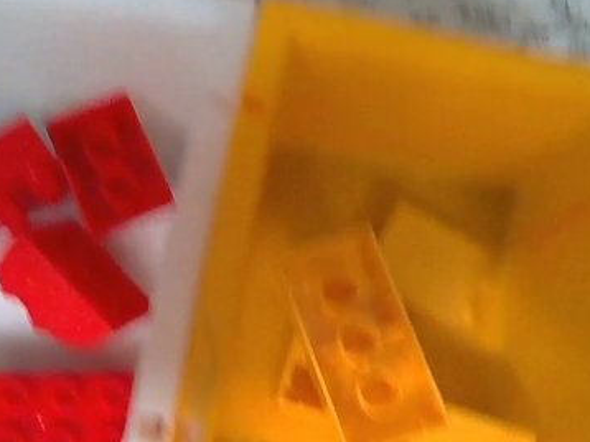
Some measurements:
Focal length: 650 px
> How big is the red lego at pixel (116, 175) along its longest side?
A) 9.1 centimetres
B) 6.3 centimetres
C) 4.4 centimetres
C
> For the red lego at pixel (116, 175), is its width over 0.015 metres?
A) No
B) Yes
B
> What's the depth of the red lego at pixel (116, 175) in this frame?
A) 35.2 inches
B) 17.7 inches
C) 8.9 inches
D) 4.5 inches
C
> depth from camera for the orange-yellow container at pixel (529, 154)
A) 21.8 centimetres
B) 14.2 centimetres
A
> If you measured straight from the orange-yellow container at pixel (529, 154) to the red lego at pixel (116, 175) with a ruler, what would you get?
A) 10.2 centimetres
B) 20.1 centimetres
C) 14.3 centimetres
C
